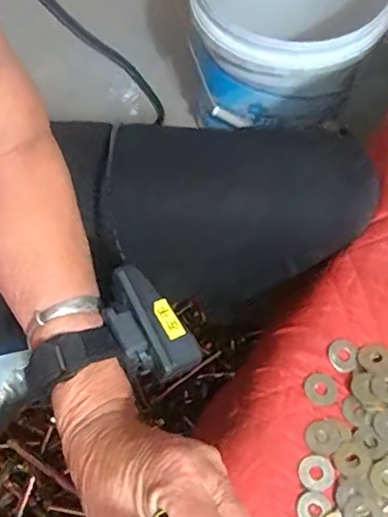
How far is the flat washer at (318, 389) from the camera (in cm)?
37.5
